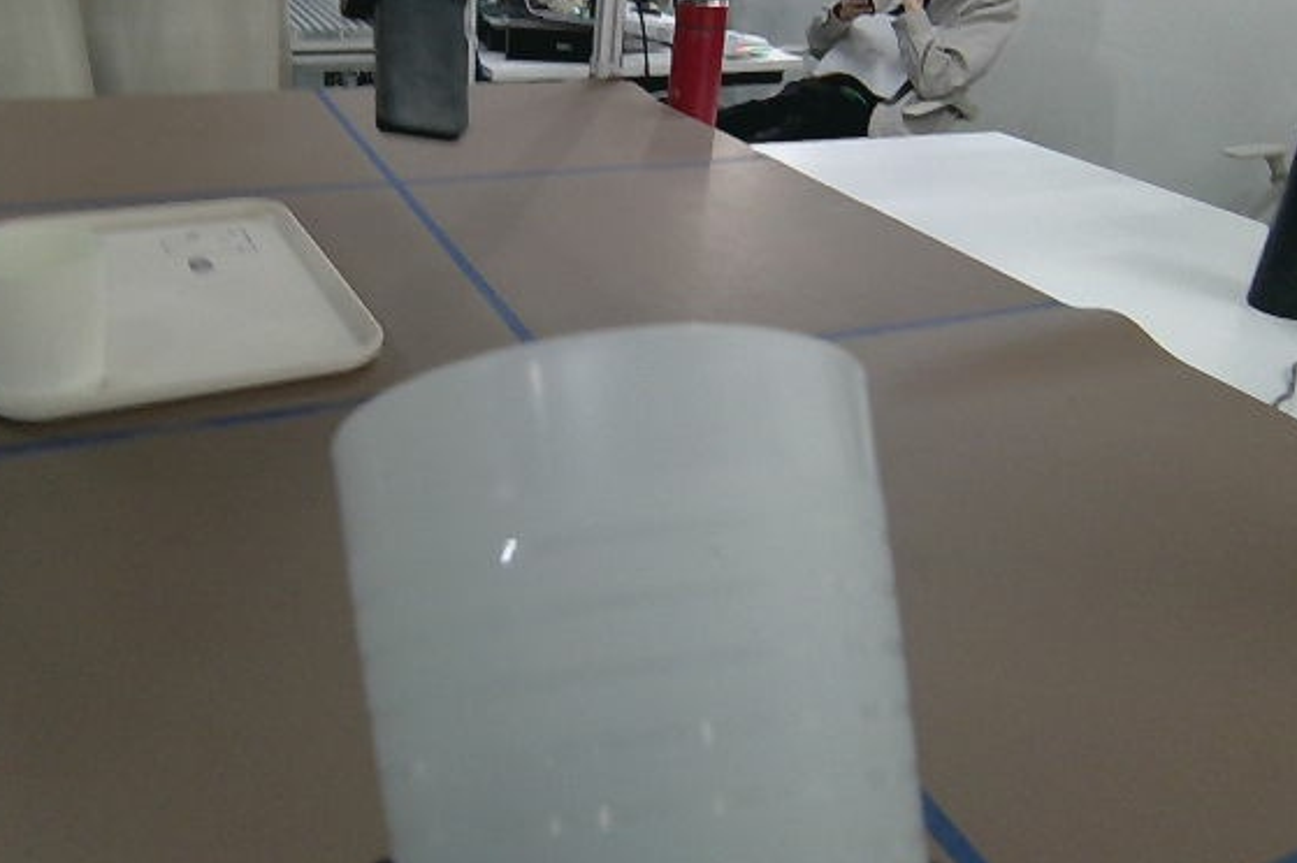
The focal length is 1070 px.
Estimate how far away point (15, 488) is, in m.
0.51
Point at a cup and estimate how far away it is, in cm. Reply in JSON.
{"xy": [620, 560], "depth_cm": 9.9}
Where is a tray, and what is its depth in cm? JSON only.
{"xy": [223, 298], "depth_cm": 71.5}
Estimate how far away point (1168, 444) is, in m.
0.60
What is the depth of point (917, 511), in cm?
52.5
